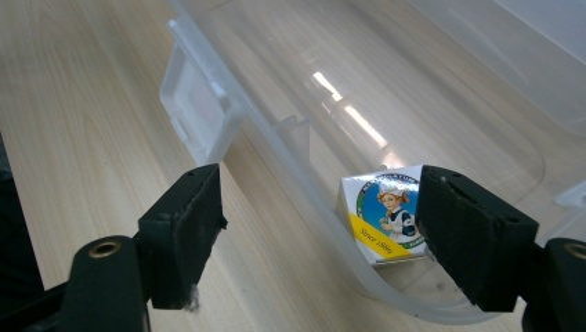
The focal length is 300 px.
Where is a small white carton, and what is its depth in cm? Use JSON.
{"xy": [384, 215], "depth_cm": 14.4}
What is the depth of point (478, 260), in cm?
7.2
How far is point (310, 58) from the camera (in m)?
0.271
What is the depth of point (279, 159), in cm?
23.3
